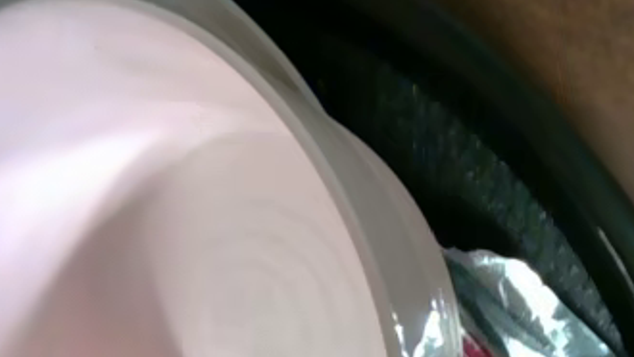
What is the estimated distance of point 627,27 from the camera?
0.440 feet

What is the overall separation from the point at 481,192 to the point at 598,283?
3.4 centimetres

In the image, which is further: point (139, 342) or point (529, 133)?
point (139, 342)

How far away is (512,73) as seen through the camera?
12.9 cm

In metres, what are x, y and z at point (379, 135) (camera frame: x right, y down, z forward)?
(0.015, -0.010, 0.143)

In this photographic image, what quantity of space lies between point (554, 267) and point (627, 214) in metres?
0.02

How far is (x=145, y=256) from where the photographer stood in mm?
156

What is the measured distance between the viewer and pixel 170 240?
0.503 ft

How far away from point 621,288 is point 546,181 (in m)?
0.03

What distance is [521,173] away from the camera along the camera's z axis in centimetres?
13.3

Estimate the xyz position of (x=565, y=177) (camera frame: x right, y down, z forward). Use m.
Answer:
(0.053, 0.000, 0.126)

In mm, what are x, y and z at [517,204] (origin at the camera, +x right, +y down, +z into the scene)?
(45, 6, 135)

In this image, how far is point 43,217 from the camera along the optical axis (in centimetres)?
15.4

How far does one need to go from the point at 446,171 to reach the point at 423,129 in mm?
11

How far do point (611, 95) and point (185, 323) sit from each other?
115mm

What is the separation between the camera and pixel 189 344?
0.508 feet

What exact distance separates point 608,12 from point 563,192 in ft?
0.14

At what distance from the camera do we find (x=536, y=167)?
129mm

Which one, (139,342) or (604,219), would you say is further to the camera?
(139,342)

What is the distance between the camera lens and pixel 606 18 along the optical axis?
13.4 centimetres
